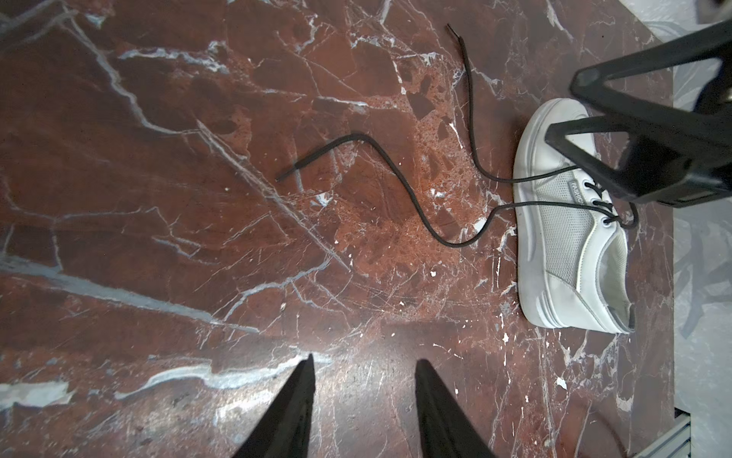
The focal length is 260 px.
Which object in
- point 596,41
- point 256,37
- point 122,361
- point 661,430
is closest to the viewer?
point 122,361

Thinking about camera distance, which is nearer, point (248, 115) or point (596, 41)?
point (248, 115)

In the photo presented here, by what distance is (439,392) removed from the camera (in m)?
0.075

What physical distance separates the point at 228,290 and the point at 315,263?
60mm

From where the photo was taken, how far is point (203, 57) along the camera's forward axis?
16.5cm

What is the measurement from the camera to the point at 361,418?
210mm

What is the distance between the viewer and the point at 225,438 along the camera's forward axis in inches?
6.58

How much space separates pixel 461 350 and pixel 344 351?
0.128 metres

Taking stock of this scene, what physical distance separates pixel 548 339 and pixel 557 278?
0.368 ft

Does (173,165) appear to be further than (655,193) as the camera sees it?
No

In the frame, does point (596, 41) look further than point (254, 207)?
Yes

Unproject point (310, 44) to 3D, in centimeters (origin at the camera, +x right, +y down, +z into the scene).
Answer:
(-4.1, -13.0, 19.6)

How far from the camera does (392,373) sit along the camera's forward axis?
0.224 m

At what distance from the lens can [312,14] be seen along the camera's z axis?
197 millimetres

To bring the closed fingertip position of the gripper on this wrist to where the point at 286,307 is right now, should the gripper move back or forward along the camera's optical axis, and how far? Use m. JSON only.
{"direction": "forward", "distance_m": 0.091}

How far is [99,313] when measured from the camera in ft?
0.465

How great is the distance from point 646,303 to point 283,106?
2.163ft

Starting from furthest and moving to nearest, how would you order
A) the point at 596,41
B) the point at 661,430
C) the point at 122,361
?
the point at 661,430, the point at 596,41, the point at 122,361

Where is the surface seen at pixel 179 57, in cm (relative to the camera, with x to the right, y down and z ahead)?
(-11.5, -9.9, 15.9)

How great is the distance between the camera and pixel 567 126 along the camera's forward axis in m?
0.218

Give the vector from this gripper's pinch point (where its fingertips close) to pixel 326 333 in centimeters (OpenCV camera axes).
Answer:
(-2.9, 2.5, 10.4)

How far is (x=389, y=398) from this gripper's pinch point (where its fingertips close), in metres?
0.156

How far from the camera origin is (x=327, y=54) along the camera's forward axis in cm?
20.1

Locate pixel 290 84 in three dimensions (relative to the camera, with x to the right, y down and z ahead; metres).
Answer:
(-0.055, -0.098, 0.189)

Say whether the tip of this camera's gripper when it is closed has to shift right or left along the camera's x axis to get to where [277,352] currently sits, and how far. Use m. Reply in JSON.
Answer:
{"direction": "left", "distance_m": 0.061}

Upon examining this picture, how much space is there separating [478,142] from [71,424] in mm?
360

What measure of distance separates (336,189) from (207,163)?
89mm
